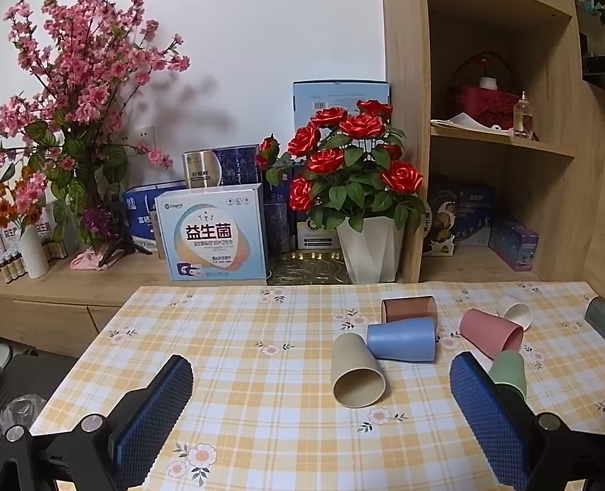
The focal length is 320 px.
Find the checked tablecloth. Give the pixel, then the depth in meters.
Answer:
[244, 480], 0.297 meters

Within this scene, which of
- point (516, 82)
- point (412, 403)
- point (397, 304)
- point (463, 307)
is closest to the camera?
point (412, 403)

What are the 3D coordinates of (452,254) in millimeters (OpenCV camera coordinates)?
(458, 22, 904)

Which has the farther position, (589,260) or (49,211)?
(49,211)

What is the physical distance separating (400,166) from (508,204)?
600mm

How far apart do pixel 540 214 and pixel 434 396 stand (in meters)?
0.673

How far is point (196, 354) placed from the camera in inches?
20.50

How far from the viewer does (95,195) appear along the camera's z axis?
3.152 ft

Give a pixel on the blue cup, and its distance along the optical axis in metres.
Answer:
(401,340), 0.456 metres

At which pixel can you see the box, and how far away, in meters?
[213,239], 0.795 meters

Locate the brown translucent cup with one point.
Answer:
(408,310)

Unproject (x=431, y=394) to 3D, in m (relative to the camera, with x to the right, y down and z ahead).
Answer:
(0.188, 0.218, 0.405)

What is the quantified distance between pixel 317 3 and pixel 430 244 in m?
0.838

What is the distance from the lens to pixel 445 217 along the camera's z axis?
862mm

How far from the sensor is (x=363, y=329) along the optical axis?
0.568 metres

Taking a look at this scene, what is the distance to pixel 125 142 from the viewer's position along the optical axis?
100.1 cm

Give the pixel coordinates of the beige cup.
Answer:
(357, 373)

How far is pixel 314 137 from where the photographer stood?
0.601m

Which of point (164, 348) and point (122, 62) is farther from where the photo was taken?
point (122, 62)

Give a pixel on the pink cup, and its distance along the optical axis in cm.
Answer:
(491, 332), 44.4 cm

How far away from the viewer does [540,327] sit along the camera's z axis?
508 mm

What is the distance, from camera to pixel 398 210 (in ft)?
1.979

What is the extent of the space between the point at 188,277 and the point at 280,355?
1.437 feet
